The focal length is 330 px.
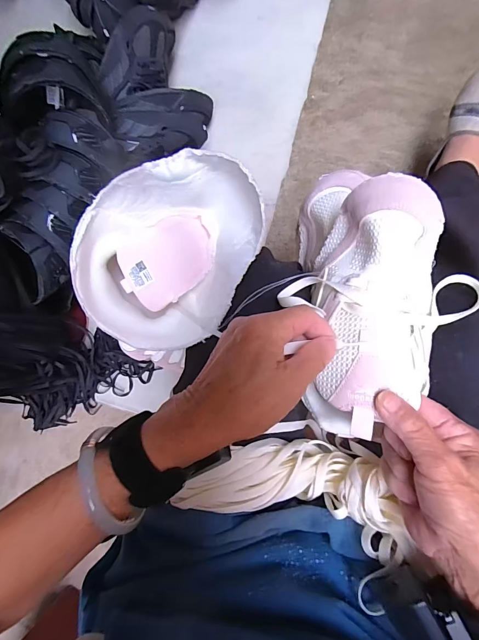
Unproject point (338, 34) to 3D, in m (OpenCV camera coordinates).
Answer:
(0.201, -0.578, 0.676)

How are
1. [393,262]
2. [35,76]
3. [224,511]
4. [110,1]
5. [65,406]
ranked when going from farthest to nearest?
[65,406], [110,1], [35,76], [224,511], [393,262]

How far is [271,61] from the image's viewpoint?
69.7 cm

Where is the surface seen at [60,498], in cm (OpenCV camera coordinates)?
(-10.7, 10.6, 19.8)

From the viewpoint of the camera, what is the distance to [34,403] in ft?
2.339

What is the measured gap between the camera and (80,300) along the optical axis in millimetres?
305

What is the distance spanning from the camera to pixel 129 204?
31.3 cm

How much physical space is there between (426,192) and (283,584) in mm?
328

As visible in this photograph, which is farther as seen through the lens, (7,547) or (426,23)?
(426,23)

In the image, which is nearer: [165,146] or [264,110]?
[165,146]

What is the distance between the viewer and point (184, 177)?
0.276m

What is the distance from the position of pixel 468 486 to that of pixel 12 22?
4.224ft

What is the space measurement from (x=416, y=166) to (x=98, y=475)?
0.734 meters

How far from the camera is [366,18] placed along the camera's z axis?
2.190 ft

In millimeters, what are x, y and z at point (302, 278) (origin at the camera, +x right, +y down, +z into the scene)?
(57, -37, 302)

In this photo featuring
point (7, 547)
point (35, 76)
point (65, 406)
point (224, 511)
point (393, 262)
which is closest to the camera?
point (7, 547)

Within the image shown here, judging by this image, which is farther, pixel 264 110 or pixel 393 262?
pixel 264 110

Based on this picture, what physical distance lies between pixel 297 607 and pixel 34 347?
59.1 cm

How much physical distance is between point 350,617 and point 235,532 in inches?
4.08

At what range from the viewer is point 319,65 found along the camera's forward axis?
676mm

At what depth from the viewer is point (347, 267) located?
283 millimetres

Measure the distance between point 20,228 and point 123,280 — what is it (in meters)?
0.308

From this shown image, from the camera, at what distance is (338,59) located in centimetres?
67.3
